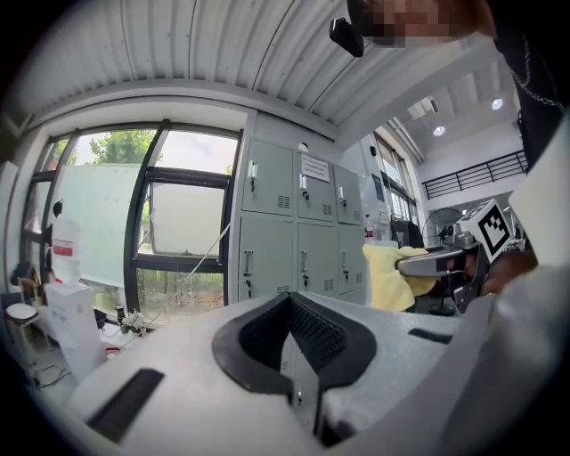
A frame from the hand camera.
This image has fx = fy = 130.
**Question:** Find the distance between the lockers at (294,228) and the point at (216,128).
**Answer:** 1.619 m

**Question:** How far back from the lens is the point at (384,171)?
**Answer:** 2.878 m

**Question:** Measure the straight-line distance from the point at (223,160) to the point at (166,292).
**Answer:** 1.496 m

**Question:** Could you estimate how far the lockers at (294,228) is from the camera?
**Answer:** 0.688 m

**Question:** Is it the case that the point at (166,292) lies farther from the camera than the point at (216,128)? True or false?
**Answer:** false

